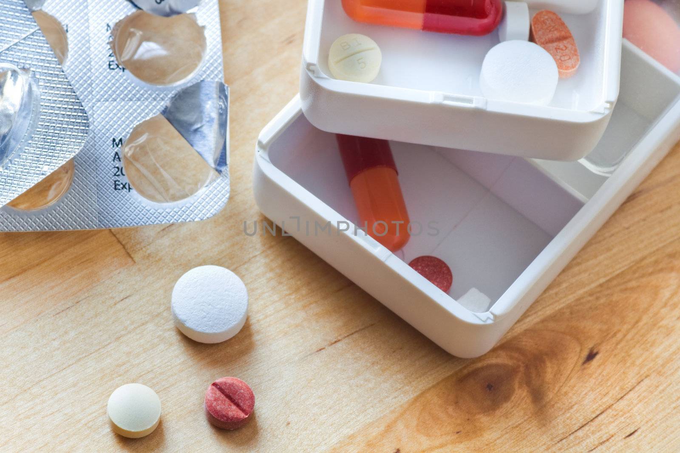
Query: the white round tablet at (519, 73) how wide
Result: 1.1 cm.
Query: Give me the width of the orange and red capsule at (375, 189), please.
Result: 0.8 cm.
Query: How wide does the hand have to open to take the clear plastic bubble at (159, 47)?
Result: 1.6 cm.
